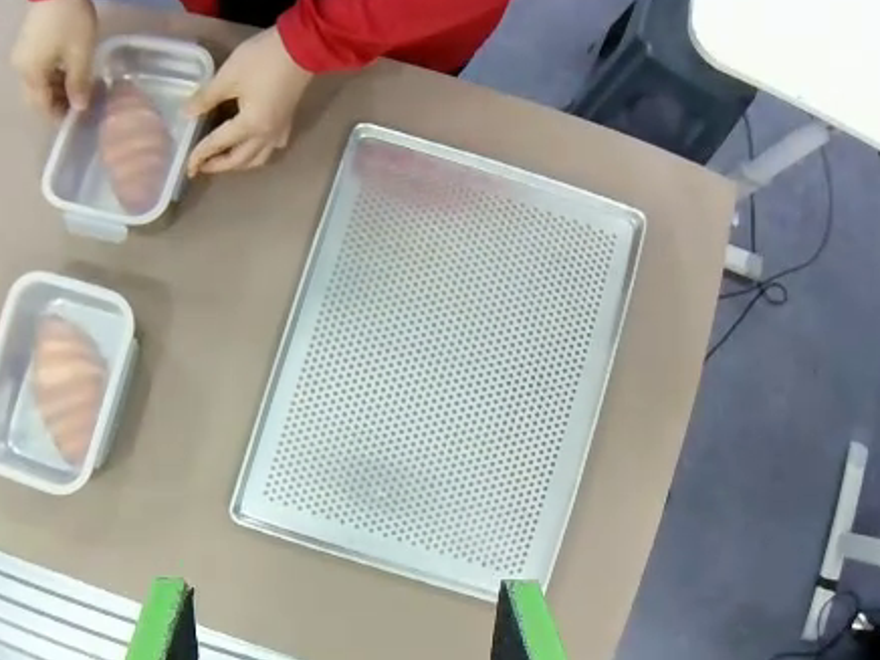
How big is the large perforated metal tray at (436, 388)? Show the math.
Physical size ≈ 40.9 cm
Edges: (381, 569), (505, 165)
Size in the image = √((505 - 381)² + (569 - 165)²) = 423 px
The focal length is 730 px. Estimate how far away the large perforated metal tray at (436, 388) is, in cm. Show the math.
Distance from the camera = focal length × physical size / size in the image = 730 × 40.9 / 423 = 70.6 cm
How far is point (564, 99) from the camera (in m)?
1.612
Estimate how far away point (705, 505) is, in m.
1.541
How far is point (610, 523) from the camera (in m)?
0.676
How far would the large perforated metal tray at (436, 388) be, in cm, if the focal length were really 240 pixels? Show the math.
Distance from the camera = focal length × physical size / size in the image = 240 × 40.9 / 423 = 23.2 cm
